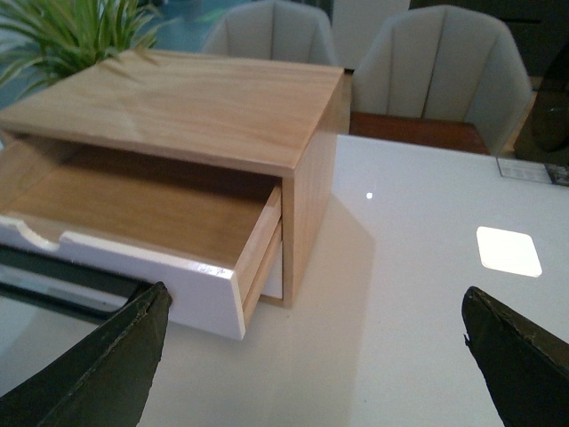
Taking depth into account, pixel column 327, row 121 and pixel column 220, row 23 are 88.5 cm apart.
From the lens, pixel column 391, row 372 is about 40.0 cm away.
Of pixel column 91, row 188 and pixel column 277, row 50, the one nearer the lens is pixel column 91, row 188.
The distance from the camera to pixel column 61, row 40 exceeds that to pixel column 327, row 121 by 16.3 cm.
